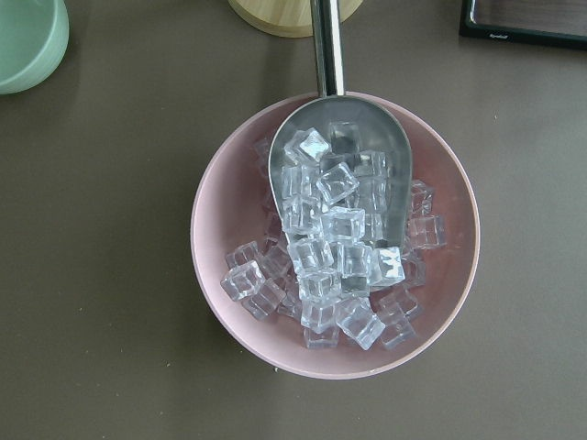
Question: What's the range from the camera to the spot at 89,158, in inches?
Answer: ~15.9 in

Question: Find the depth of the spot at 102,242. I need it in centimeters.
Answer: ~39.6 cm

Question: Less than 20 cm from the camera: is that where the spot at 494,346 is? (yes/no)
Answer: no

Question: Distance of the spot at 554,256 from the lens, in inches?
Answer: ~14.7 in

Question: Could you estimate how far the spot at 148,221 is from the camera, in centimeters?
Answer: ~39.6 cm

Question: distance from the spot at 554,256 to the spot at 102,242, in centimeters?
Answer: ~41.0 cm

